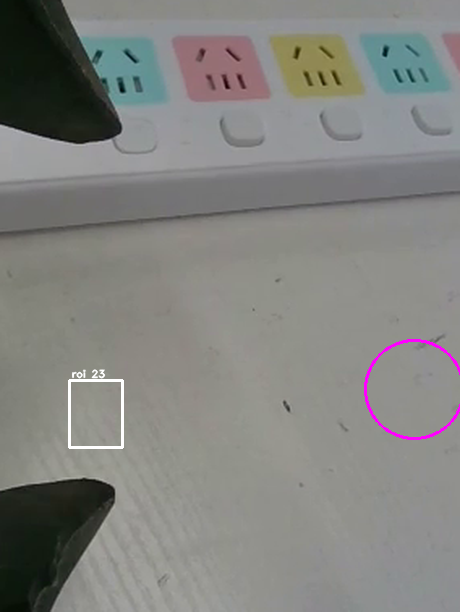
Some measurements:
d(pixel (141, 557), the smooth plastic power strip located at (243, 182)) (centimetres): 13.7
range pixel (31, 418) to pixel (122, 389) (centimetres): 3.2
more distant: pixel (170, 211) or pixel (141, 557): pixel (170, 211)
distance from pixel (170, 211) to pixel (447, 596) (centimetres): 16.7
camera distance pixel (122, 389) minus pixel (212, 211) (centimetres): -3.5
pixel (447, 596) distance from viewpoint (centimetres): 21.5
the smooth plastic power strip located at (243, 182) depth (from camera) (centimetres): 24.1
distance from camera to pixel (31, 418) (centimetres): 20.3
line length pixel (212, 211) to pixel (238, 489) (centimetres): 10.7
